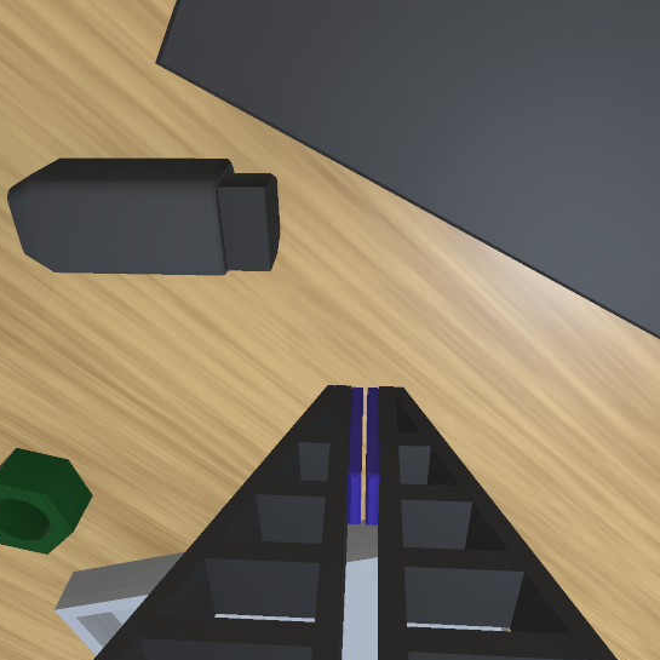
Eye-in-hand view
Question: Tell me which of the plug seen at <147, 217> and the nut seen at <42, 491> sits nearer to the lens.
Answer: the plug

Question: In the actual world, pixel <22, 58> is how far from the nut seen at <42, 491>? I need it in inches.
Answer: 4.2 in

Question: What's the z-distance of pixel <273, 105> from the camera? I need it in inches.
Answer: 3.6 in

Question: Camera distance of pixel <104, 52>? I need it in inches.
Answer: 4.6 in

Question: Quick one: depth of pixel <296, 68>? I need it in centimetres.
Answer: 8.9 cm

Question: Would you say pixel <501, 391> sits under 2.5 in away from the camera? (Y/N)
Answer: N

